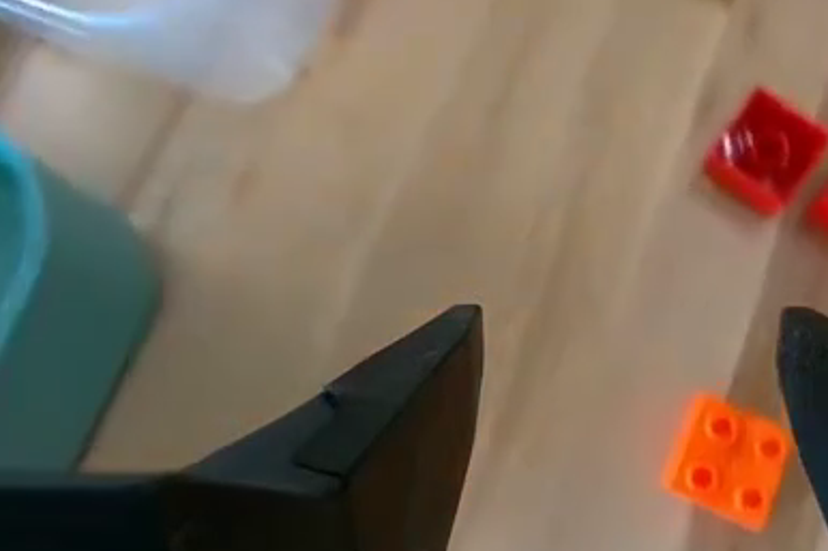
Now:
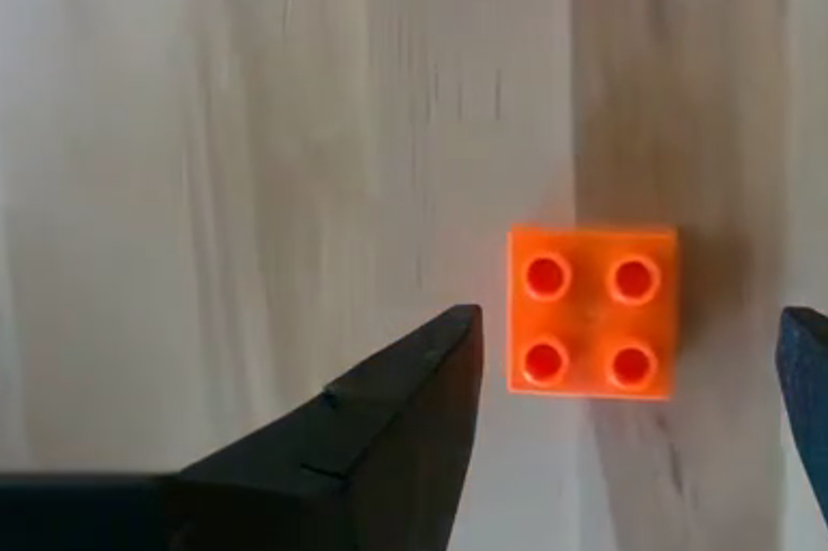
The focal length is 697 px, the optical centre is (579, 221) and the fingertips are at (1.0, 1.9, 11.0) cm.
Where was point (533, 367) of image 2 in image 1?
[694, 480]
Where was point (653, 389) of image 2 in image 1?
[758, 517]
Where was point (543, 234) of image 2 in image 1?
[724, 405]
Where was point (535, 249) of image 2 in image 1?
[719, 411]
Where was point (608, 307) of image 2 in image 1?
[751, 460]
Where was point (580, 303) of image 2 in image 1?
[735, 452]
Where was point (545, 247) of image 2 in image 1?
[727, 412]
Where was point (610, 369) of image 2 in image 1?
[738, 497]
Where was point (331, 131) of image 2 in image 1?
[600, 288]
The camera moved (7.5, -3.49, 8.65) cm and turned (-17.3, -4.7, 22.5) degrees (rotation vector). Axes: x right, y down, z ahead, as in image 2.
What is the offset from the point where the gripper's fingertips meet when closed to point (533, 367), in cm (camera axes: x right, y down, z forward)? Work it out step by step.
Same point in image 1: (694, 480)
Lens distortion: small
Without the rotation = (694, 480) rotated by (17.3, 4.7, -22.5) degrees = (793, 195)
Parallax in x = 793 − 533 = 260 px
Pixels from centre = 793 − 579 = 214 px
Depth = (focal length × move right − pixels from centre × move ahead) ÷ parallax = (697 × 7.5 − 214 × 8.65) ÷ 260 = (5227.5 − 1851.1) ÷ 260 = 3376.4 ÷ 260 = 13.0 cm
Right of the camera = (x − centre x) × depth ÷ focal length = (533 − 579) × 13.0 ÷ 697 = -0.9 cm
Down from the camera = (y − centre y) × depth ÷ focal length = (367 − 221) × 13.0 ÷ 697 = 2.7 cm
Offset = (right, down, depth) − fingertips = (-0.9, 2.7, 13.0) − (1.0, 1.9, 11.0) = (-1.9, 0.8, 2.0) cm
Would closing now pinch that exact spot? no
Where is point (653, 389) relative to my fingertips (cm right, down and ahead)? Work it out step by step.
Same point in image 1: (758, 517)
Lens distortion: small
Without the rotation = (758, 517) rotated by (17.3, 4.7, -22.5) degrees = (864, 204)
Parallax in x = 864 − 653 = 211 px
Pixels from centre = 864 − 579 = 285 px
Depth = (focal length × move right − pixels from centre × move ahead) ÷ parallax = (697 × 7.5 − 285 × 8.65) ÷ 211 = (5227.5 − 2465.25) ÷ 211 = 2762.25 ÷ 211 = 13.1 cm
Right of the camera = (x − centre x) × depth ÷ focal length = (653 − 579) × 13.1 ÷ 697 = 1.4 cm
Down from the camera = (y − centre y) × depth ÷ focal length = (389 − 221) × 13.1 ÷ 697 = 3.2 cm
Offset = (right, down, depth) − fingertips = (1.4, 3.2, 13.1) − (1.0, 1.9, 11.0) = (0.4, 1.3, 2.1) cm
Would closing now pinch that exact spot? no
